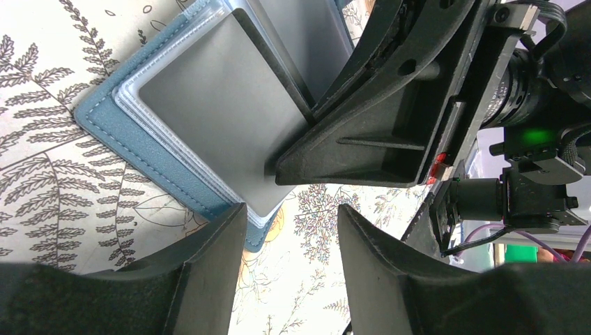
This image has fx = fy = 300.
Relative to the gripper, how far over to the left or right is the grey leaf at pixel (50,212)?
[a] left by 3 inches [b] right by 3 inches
a
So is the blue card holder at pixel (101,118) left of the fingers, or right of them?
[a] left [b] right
a
